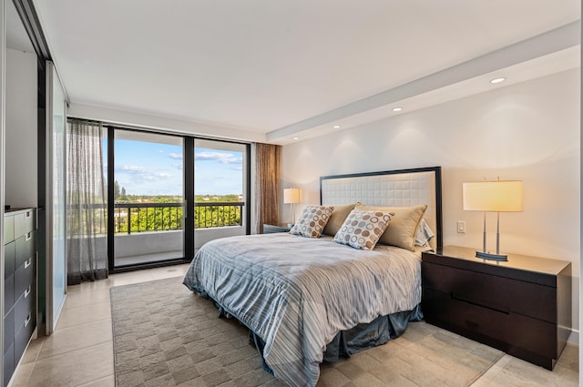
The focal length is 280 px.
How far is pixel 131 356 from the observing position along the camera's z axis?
2.15 m

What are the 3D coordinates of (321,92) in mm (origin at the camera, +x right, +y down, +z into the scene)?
(353, -1204, 3359)

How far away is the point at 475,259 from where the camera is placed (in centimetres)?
244

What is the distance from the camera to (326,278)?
2066 mm

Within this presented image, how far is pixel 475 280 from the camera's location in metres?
2.38

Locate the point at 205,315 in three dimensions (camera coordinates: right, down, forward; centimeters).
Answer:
(-87, 124, 287)

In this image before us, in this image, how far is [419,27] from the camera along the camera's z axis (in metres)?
2.06

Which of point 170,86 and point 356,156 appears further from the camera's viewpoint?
point 356,156

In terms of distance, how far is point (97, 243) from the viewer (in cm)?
412

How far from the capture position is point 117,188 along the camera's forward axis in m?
4.52

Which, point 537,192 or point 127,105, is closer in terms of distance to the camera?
point 537,192

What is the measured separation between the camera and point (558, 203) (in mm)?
2416

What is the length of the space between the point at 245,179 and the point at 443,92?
3.93 m

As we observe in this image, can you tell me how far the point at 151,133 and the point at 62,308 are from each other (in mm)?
2808

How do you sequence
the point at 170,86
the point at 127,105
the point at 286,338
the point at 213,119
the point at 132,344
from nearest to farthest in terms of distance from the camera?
the point at 286,338, the point at 132,344, the point at 170,86, the point at 127,105, the point at 213,119

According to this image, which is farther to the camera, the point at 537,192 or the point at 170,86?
the point at 170,86

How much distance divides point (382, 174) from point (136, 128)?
153 inches

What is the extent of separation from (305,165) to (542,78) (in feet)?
11.5

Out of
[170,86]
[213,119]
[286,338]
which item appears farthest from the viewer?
[213,119]

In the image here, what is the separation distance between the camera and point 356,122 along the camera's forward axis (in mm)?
4105

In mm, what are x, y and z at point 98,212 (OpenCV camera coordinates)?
(-2796, 278, 4094)

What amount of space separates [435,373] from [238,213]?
4.59 meters

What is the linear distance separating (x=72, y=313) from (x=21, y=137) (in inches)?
71.0
